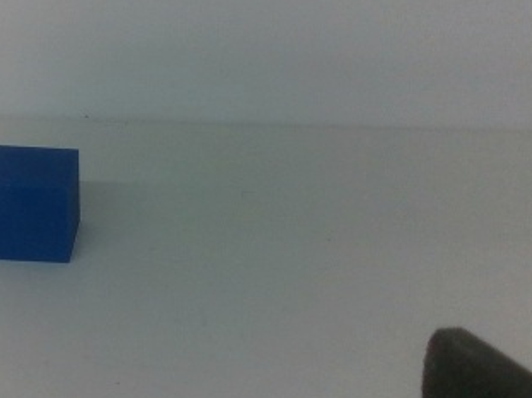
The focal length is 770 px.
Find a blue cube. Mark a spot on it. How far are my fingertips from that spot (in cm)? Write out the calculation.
Where the fingertips would meet: at (193, 384), depth ≈ 11.9 cm
Blue cube: at (29, 192), depth ≈ 43.1 cm
Forward = object depth - fingertip depth = 43.1 - 11.9 = 31.2 cm
Right of the fingertips ≈ -8.1 cm
Down from the fingertips ≈ -3.2 cm
Distance = √(forward² + right² + down²) = √(31.2² + (-8.1)² + (-3.2)²) = 32.4 cm
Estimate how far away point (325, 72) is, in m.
0.62
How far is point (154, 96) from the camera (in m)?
0.63
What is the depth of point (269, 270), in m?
0.46
